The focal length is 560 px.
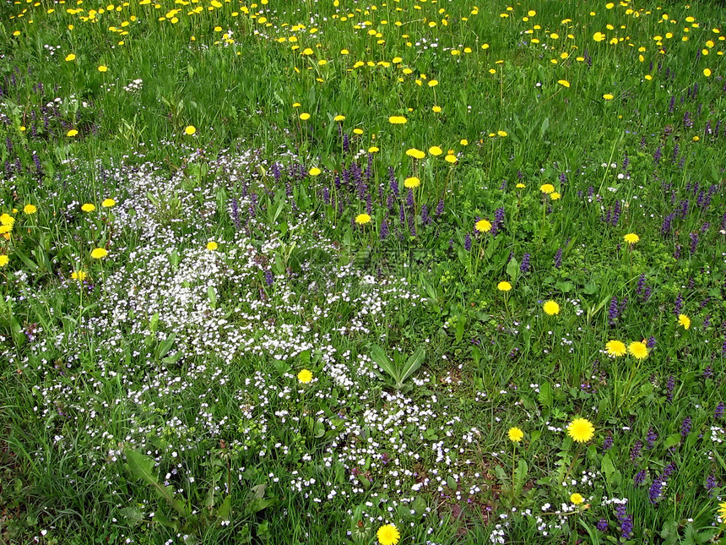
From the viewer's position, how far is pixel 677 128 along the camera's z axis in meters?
4.86

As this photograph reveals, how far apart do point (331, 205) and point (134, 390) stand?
177cm

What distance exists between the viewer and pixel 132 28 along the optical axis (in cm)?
637

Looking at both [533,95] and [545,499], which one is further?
[533,95]

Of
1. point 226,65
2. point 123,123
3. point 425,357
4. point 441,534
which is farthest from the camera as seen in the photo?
point 226,65

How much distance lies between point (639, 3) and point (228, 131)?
5494 mm

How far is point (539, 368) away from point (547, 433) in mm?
374

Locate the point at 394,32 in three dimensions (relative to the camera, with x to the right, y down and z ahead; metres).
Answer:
(0.34, -2.58, 5.98)

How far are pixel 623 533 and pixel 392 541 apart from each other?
0.92 metres

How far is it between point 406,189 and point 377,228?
1.55ft

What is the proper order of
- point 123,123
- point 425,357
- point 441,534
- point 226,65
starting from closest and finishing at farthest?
1. point 441,534
2. point 425,357
3. point 123,123
4. point 226,65

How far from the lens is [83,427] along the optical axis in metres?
2.63

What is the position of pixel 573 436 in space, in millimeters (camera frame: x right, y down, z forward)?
(863, 671, 2279)

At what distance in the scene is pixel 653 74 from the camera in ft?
18.0

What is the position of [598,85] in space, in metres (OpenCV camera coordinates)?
(2.21, -1.75, 5.22)

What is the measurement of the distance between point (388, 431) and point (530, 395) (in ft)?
2.52

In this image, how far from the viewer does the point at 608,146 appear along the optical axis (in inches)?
175

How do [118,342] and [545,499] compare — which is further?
[118,342]

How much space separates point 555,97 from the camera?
5.15 m

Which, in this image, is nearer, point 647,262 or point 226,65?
point 647,262

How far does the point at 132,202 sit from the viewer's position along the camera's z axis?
13.1 feet

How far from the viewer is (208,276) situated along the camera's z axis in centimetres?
344

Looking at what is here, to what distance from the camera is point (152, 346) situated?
119 inches
